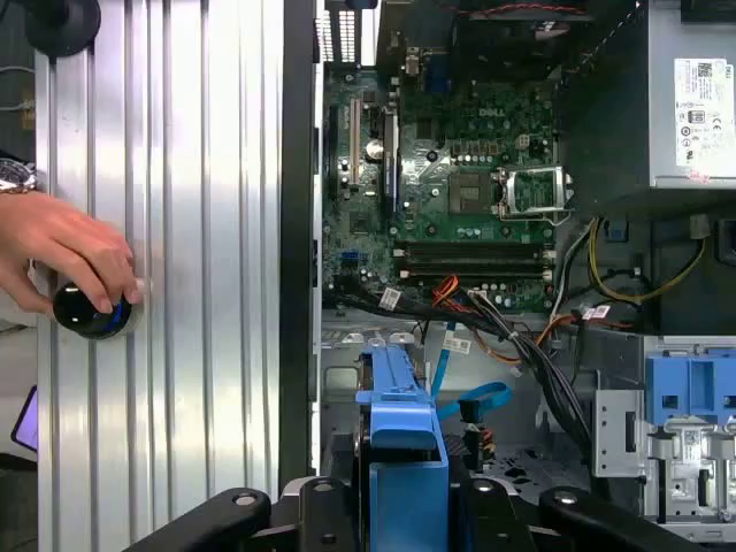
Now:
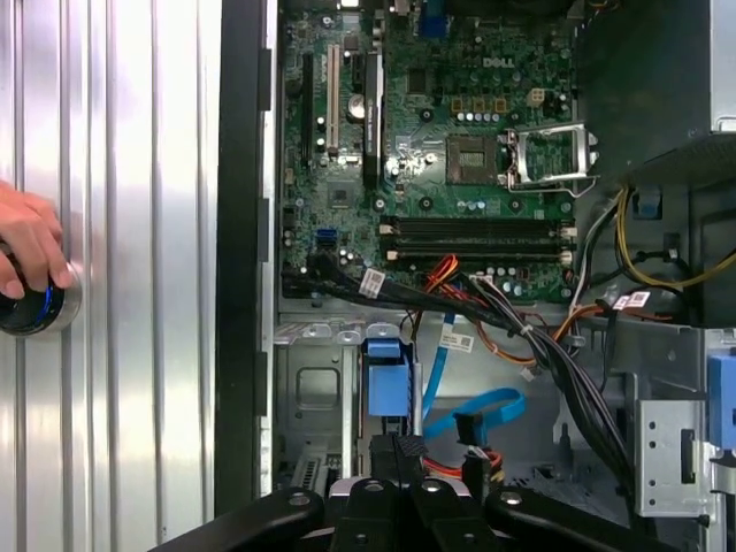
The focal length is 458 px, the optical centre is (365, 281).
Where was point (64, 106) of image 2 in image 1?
[128, 147]
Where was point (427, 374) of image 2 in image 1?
[433, 371]
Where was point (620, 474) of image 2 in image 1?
[583, 448]
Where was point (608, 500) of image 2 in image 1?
[578, 472]
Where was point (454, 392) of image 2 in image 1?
[455, 386]
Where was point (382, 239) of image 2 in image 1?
[395, 260]
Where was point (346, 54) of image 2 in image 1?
[365, 106]
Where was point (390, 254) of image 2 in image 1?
[402, 273]
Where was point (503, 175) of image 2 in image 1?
[495, 206]
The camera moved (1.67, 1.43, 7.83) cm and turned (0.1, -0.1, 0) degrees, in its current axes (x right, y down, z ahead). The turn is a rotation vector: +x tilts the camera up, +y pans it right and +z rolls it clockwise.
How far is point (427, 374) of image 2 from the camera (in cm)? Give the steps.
Same point in image 1: (433, 371)
Lens distortion: small
Corrected for the turn = (433, 371) rotated by (-0.1, 0.1, 0) degrees = (434, 372)
Shift in x = 434 - 427 = 7 px, too small to triangulate
Depth ≈ 39.1 cm
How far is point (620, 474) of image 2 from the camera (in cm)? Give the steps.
Same point in image 1: (583, 448)
Lens distortion: small
Corrected for the turn = (583, 448) rotated by (-0.1, 0.1, 0) degrees = (584, 449)
Shift in x = 584 - 620 = -36 px
Pixels from centre = 584 - 365 = 219 px
Depth = (focal length · move right - pixels from centre · move ahead) / shift = (458 · 1.67 - 219 · 7.83) / (-36) = (764.86 - 1714.77) / (-36) = -949.91 / (-36) = 26.4 cm
